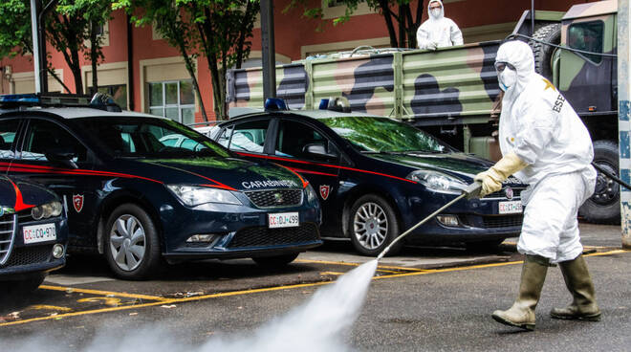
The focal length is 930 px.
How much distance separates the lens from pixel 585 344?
5121 millimetres

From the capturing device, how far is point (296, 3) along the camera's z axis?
22.8 m

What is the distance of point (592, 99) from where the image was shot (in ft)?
40.8

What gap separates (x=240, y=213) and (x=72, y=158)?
1.77 meters

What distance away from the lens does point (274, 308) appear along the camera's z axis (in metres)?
6.35

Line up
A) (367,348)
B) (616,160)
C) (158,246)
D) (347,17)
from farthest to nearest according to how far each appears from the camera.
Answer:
(347,17), (616,160), (158,246), (367,348)

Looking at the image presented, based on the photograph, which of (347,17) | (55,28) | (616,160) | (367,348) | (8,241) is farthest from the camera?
(55,28)

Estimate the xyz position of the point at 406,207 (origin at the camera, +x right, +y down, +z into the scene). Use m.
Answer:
(0.91, 0.31, 9.23)

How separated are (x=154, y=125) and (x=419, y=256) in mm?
3003

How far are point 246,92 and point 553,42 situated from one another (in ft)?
18.1

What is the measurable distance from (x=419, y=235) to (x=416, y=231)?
0.08 m

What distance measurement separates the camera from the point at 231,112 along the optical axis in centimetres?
1288

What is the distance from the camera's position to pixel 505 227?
9.32m

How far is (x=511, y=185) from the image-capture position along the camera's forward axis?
938 centimetres

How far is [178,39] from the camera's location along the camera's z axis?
2264cm

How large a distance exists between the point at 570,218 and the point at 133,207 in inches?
148

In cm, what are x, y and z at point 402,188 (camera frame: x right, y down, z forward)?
(86, 13, 927)

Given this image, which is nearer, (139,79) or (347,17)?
(347,17)

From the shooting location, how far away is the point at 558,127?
5660 millimetres

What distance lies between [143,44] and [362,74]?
1580 cm

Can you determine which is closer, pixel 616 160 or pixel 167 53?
pixel 616 160

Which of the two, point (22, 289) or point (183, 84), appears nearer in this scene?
point (22, 289)

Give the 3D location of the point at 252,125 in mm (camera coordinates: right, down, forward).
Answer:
(-727, -582, 10781)
